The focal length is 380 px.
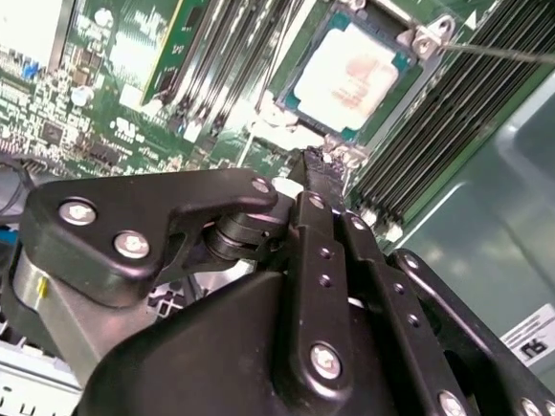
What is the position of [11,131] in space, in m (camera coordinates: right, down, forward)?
(-0.159, -0.046, 0.226)

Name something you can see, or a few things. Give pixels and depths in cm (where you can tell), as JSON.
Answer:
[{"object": "thin locking lever", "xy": [500, 53]}, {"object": "cpu", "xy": [353, 67], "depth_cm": 18.9}]

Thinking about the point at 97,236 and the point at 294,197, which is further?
the point at 294,197

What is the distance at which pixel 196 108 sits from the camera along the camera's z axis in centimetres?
20.7

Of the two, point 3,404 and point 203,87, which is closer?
point 203,87

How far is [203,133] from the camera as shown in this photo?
20.3 centimetres

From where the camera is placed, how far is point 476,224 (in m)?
0.20

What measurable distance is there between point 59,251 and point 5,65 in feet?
0.64

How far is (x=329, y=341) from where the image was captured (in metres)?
0.07

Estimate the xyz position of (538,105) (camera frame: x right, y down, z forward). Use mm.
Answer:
(139, -55, 198)

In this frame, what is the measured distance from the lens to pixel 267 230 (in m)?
0.11

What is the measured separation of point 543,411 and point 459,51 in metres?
0.17

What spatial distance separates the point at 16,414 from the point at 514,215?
315 mm

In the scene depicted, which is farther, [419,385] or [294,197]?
[294,197]

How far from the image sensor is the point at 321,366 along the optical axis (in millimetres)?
62

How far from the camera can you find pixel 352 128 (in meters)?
0.21

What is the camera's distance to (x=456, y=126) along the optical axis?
209mm

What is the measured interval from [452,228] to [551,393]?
13.5 centimetres
